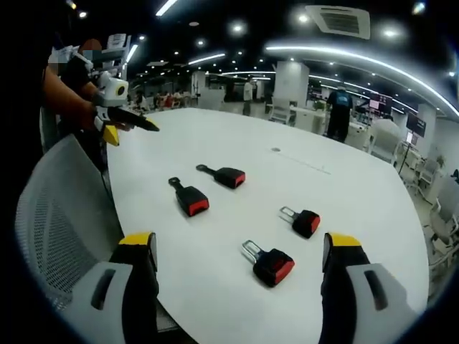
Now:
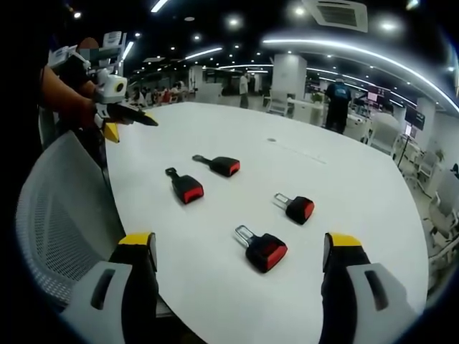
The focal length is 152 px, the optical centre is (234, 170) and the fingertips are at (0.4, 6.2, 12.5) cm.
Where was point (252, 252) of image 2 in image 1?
[260, 268]
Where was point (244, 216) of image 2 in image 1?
[250, 230]
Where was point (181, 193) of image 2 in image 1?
[185, 205]
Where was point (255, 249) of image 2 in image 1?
[263, 265]
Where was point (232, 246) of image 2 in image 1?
[239, 261]
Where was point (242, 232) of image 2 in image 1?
[249, 247]
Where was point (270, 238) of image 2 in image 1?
[277, 253]
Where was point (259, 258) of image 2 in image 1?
[267, 274]
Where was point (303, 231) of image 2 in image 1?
[309, 245]
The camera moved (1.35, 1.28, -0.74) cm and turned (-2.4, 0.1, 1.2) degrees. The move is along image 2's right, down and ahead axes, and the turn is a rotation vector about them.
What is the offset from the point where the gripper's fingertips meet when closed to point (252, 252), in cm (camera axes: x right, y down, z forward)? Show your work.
Same point in image 1: (260, 268)
Lens distortion: too large to triangulate
Estimated depth: about 19.6 cm
Right of the camera: about 2.7 cm
Down from the camera: about 12.0 cm
Offset = (right, down, depth) - fingertips = (2.7, 12.0, 19.6) - (0.4, 6.2, 12.5) = (2.3, 5.8, 7.1) cm
Between the fingers? no
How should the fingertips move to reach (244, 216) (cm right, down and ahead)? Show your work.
Same point in image 1: (250, 230)
Lens distortion: small
Without the rotation = (250, 230) rotated by (2.4, -0.1, -1.2) degrees = (251, 222)
Shift in x = 251 - 244 = 7 px, too small to triangulate
Estimated depth: about 28.3 cm
Right of the camera: about 1.9 cm
Down from the camera: about 8.9 cm
Offset = (right, down, depth) - fingertips = (1.9, 8.9, 28.3) - (0.4, 6.2, 12.5) = (1.5, 2.7, 15.8) cm
Between the fingers? no
